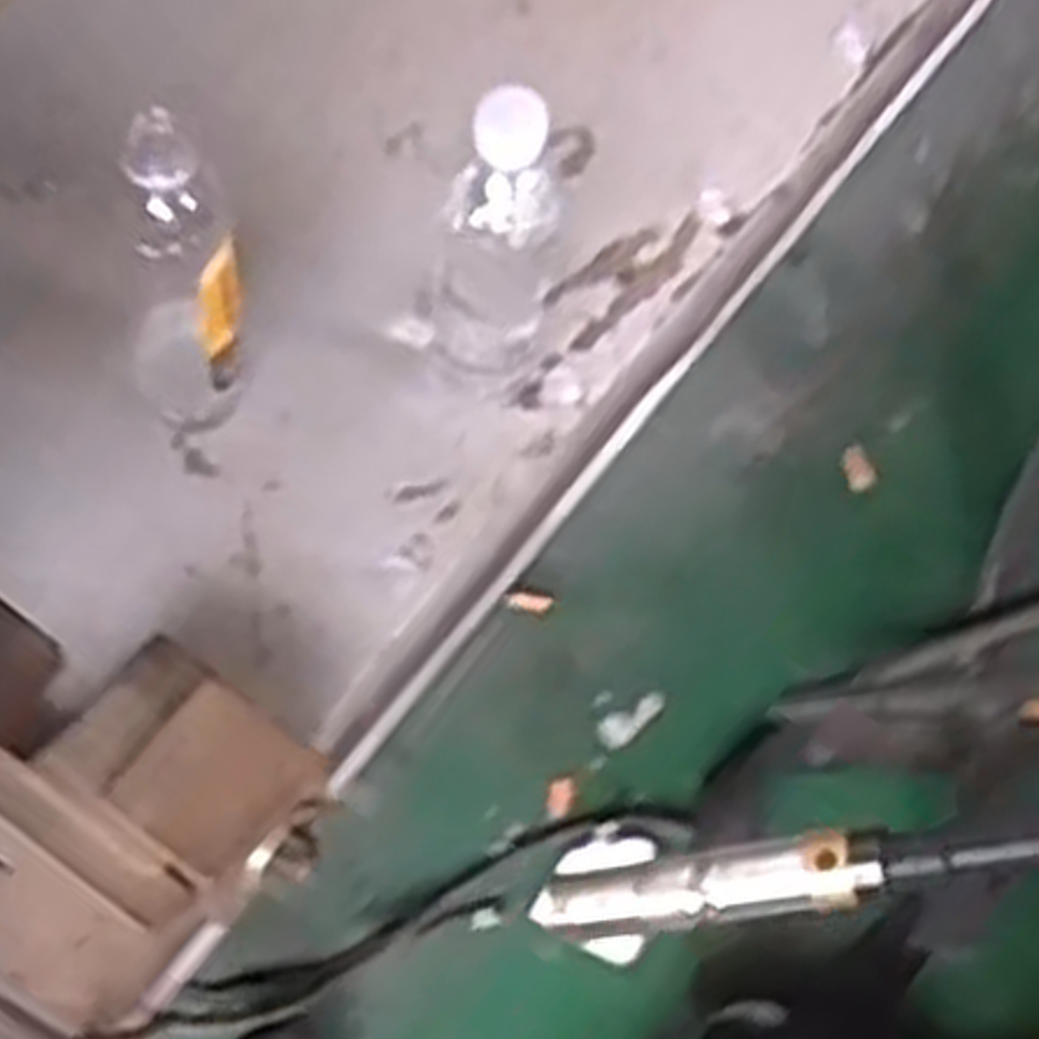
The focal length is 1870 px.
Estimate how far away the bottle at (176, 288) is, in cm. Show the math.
Edges: (169, 110), (186, 430)
Physical size ≈ 15.1 cm
Apparent size = √((186 − 169)² + (430 − 110)²) = 320 px
Depth = focal length × physical size / apparent size = 1870 × 15.1 / 320 = 88.2 cm
